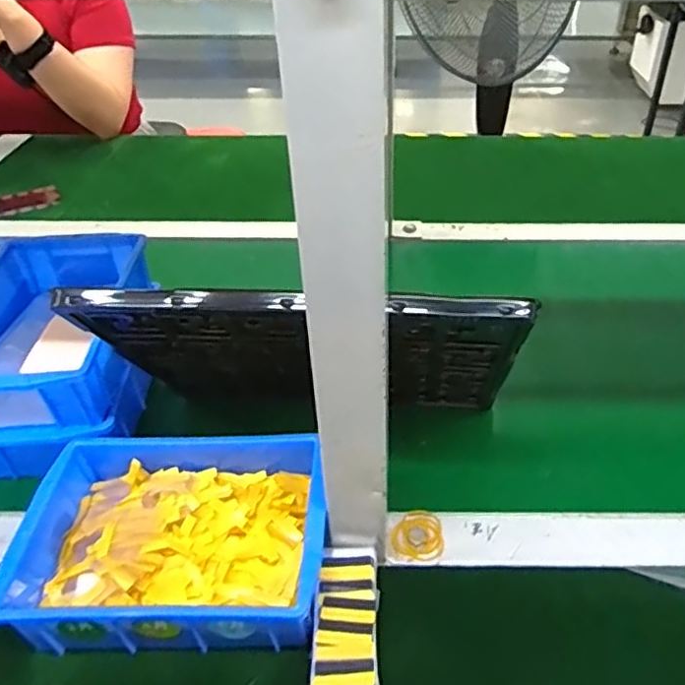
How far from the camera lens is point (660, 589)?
42.7cm

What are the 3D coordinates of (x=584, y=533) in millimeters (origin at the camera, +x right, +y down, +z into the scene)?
(184, 144, 462)

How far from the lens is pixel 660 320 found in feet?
2.048

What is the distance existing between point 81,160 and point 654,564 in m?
0.992

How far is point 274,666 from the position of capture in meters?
0.415

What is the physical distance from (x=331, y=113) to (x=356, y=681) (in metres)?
0.328

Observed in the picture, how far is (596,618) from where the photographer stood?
0.417m

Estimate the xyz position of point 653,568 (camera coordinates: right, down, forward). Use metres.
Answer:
(0.225, 0.162, 0.436)

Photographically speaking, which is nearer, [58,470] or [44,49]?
[58,470]

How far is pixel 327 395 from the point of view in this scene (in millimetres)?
342

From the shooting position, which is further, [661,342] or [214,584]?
[661,342]

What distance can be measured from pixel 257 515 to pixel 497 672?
191 mm

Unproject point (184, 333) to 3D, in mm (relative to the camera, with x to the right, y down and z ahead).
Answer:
(-106, -7, 429)

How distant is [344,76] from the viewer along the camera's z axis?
0.227 m

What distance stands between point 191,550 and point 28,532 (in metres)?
0.105

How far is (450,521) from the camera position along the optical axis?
48.0cm

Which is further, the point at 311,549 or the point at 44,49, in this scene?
the point at 44,49

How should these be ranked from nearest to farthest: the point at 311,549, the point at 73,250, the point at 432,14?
the point at 311,549 < the point at 73,250 < the point at 432,14

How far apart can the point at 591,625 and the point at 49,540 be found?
37.2cm

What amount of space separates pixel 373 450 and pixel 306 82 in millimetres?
222

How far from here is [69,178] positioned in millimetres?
987

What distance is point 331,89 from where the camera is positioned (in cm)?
23.0

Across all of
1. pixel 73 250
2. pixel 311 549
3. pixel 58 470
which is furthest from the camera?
pixel 73 250
